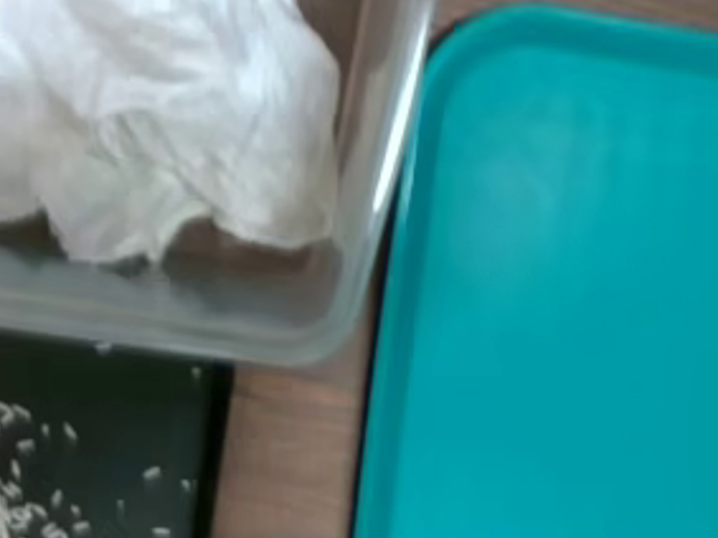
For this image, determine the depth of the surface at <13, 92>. The surface at <13, 92> sits about 30.2 centimetres away.
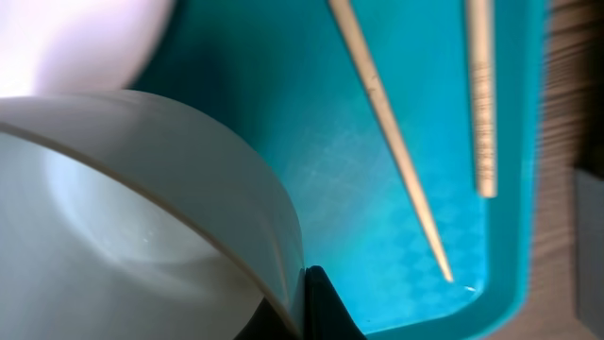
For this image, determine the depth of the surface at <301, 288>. The surface at <301, 288> sits about 7.9 centimetres away.
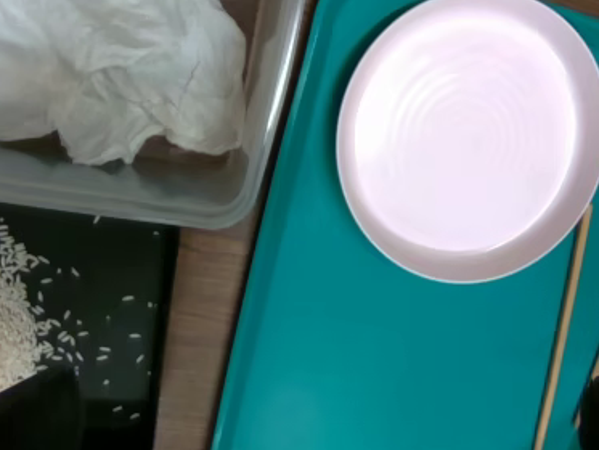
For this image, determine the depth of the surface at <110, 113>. The surface at <110, 113> sits about 29.6 centimetres away.
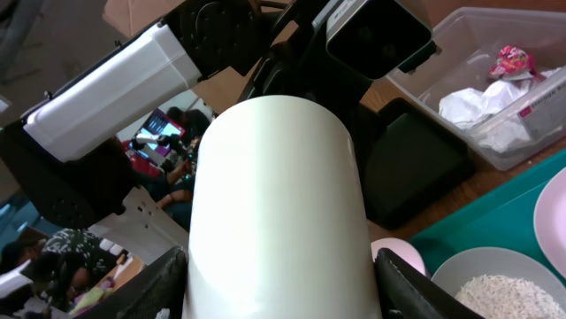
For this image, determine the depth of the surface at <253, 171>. The surface at <253, 171> sits about 9.1 centimetres away.
